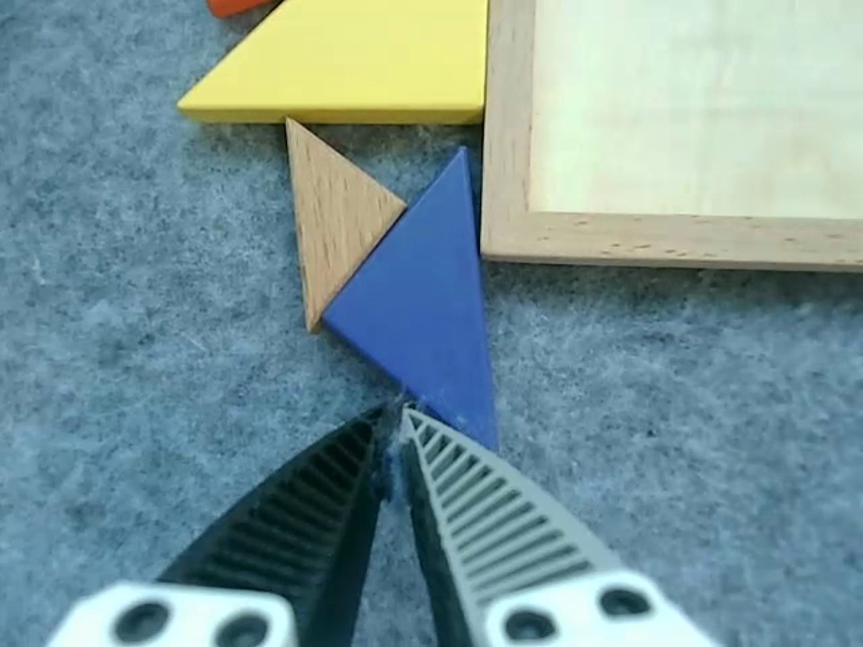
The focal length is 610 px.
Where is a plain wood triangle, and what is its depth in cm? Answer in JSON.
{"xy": [339, 214], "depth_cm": 13.0}
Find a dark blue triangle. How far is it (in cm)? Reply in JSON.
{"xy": [420, 305], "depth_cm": 12.7}
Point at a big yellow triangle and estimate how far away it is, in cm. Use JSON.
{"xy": [364, 62], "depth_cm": 13.2}
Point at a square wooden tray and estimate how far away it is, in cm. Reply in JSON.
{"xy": [647, 237], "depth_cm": 12.3}
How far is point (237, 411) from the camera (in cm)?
13.7
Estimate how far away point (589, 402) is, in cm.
13.0
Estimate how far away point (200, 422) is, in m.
0.14
